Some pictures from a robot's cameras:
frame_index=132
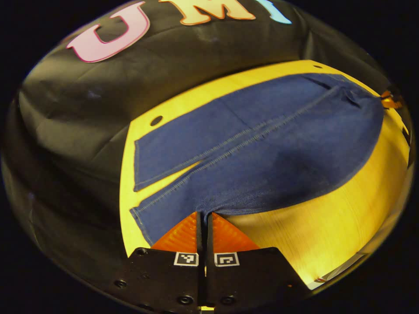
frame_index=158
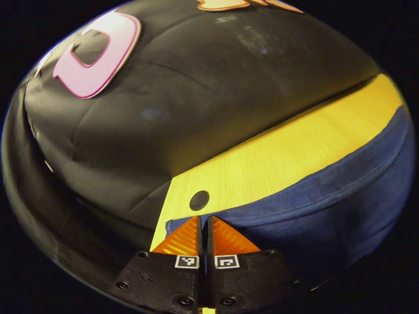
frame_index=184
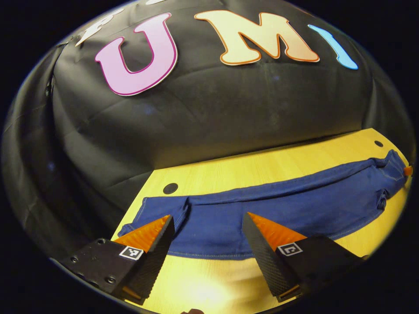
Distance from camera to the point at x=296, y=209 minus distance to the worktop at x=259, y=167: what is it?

Approx. -16.4 cm

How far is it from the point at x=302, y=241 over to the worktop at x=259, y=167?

Approx. 33.2 cm

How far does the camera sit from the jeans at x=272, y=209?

Approx. 24.8 cm

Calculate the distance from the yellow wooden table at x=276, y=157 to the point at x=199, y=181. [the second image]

Approx. 19.2 cm

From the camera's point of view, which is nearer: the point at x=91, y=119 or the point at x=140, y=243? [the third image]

The point at x=140, y=243

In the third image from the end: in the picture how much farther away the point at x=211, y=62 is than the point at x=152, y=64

Approx. 6.1 cm

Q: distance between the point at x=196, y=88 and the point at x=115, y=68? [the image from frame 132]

Approx. 32.6 cm

